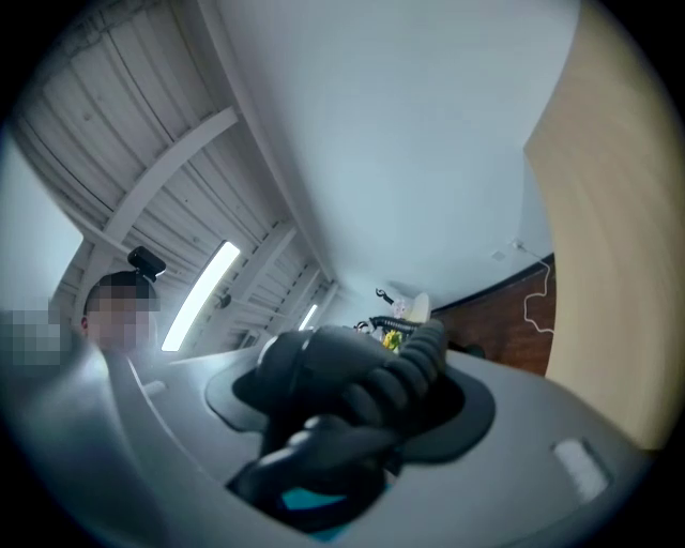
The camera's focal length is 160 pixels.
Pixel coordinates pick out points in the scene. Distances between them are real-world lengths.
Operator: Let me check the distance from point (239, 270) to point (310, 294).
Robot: 237.1 centimetres.
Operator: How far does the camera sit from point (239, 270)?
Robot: 184.6 centimetres.
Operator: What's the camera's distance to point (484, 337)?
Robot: 106.1 centimetres.
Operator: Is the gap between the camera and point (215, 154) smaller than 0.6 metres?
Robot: No.
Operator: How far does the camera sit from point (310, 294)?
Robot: 408.3 centimetres.
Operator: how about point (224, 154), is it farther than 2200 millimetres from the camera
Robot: No.
